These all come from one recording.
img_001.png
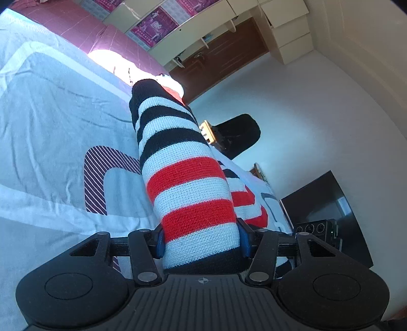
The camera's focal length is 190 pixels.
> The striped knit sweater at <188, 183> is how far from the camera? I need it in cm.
15
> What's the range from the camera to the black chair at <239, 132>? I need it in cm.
287
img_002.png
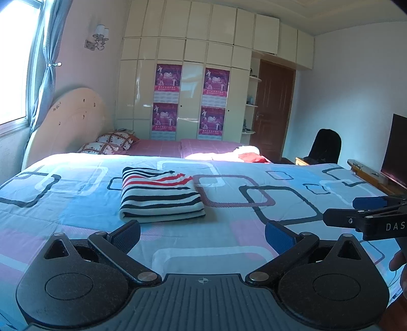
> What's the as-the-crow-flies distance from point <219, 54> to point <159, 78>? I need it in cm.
102
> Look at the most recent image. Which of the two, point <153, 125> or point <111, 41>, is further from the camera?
point <153, 125>
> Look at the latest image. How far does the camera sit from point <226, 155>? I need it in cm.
200
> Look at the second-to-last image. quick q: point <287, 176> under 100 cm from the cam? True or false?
false
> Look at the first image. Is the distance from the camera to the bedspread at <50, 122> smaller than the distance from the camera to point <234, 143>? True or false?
true
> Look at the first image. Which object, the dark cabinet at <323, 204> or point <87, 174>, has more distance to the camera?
dark cabinet at <323, 204>
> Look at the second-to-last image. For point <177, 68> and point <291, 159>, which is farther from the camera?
point <177, 68>
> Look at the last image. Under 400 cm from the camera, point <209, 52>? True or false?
true
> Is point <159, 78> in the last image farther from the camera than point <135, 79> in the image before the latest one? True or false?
true
